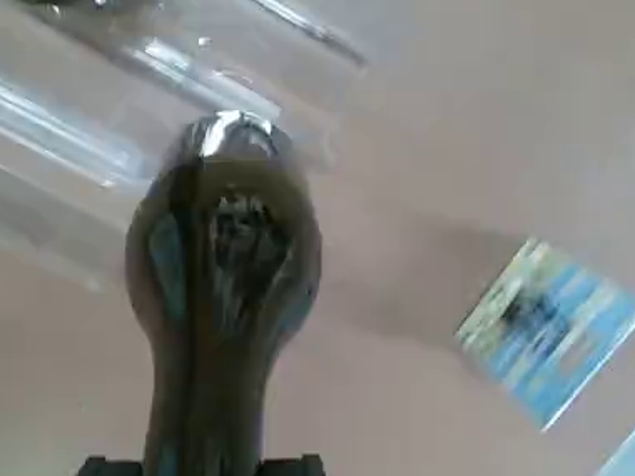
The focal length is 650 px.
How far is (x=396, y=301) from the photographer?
2.104 feet

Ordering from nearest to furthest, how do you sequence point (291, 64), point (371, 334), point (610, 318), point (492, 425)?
1. point (610, 318)
2. point (291, 64)
3. point (371, 334)
4. point (492, 425)

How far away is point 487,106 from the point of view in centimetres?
60.2

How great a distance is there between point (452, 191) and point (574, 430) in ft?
1.017

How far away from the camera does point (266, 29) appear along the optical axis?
0.553 meters

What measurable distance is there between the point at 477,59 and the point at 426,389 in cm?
32.4

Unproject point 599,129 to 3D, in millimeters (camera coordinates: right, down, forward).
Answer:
(253, -97, 626)

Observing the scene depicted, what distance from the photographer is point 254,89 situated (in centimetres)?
56.5

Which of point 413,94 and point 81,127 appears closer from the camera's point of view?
point 81,127

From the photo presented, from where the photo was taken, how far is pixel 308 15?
55.6cm

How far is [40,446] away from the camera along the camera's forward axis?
62.5 cm

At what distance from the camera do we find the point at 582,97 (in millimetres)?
615

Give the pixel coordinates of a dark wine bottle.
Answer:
[221, 261]

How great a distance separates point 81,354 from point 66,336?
24 mm

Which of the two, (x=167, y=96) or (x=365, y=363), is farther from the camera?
(x=365, y=363)

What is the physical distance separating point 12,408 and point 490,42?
0.565 metres

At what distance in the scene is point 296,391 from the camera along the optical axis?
25.69 inches

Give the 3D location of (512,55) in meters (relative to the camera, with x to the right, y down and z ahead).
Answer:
(0.166, -0.157, 0.594)
